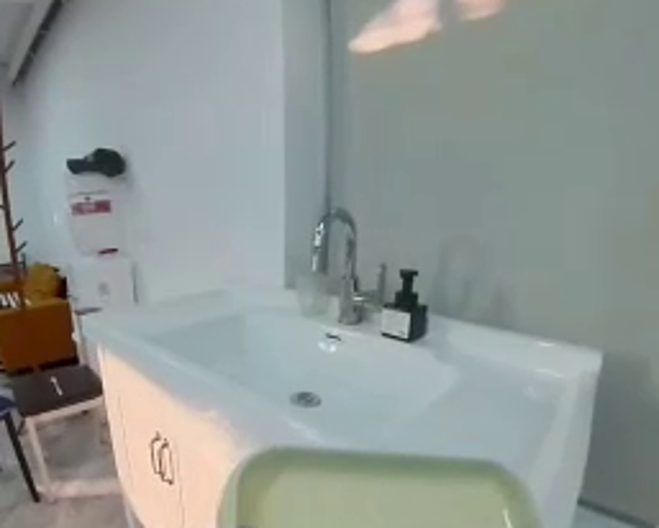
How far from the camera would you say point <52, 321> is in inches? around 73.4 inches
distance camera point <52, 406>
[inches] around 41.2 inches
How far is it from point <52, 406> over to point <339, 324> in inches? around 41.1 inches
Tell me how far into the scene point <544, 457> sits, measured from the camera. [inches] around 16.3 inches
